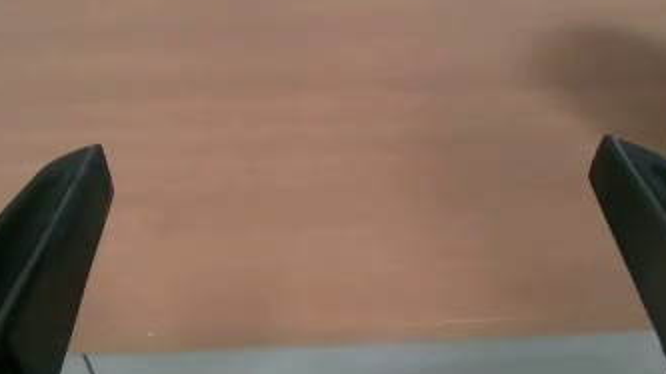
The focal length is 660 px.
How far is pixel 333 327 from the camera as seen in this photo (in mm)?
353

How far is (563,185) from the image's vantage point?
439mm

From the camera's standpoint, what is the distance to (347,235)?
402 mm

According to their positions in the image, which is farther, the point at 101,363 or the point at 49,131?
the point at 49,131

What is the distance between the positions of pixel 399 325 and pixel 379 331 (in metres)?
0.011

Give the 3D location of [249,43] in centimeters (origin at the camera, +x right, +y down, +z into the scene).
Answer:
(-7.5, -12.6, 56.9)

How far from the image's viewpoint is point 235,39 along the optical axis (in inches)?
22.62

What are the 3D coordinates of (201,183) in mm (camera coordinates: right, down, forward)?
(-90, -3, 435)

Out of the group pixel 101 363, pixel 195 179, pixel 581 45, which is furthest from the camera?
pixel 581 45

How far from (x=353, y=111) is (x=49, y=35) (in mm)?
295

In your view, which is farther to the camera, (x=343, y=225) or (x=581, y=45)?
(x=581, y=45)

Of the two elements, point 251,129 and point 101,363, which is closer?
point 101,363

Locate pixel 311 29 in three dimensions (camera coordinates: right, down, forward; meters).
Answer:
(-0.022, -0.142, 0.591)

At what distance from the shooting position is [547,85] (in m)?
0.528

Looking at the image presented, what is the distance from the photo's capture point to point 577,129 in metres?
0.484

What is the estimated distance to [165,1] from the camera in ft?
2.066

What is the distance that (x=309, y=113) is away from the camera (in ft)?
1.621

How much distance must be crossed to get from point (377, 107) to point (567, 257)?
183 mm

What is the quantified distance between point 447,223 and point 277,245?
0.107 m

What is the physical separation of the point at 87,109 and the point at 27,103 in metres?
0.052

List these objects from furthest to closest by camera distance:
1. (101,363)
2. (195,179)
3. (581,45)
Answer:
(581,45)
(195,179)
(101,363)

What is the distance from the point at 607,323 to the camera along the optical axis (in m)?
0.358

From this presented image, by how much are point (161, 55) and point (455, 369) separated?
356 mm
